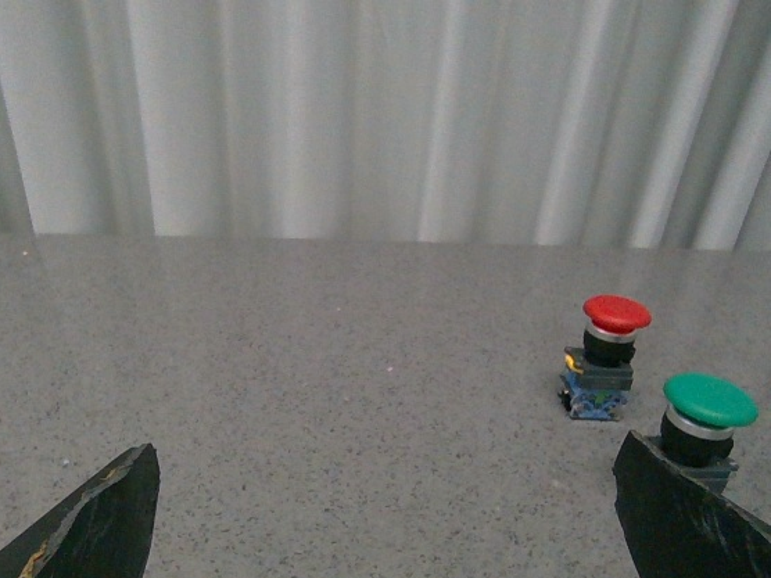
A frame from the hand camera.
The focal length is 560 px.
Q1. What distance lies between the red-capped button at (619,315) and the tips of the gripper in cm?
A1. 27.8 cm

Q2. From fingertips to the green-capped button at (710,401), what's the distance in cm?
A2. 22.3 cm

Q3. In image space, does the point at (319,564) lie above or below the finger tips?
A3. below

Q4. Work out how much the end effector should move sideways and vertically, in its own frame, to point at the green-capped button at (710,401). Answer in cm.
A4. right: 16.6 cm and down: 7.9 cm

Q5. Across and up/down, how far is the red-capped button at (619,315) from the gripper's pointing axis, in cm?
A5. right: 16.3 cm and down: 8.0 cm

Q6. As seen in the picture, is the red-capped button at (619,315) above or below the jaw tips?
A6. above

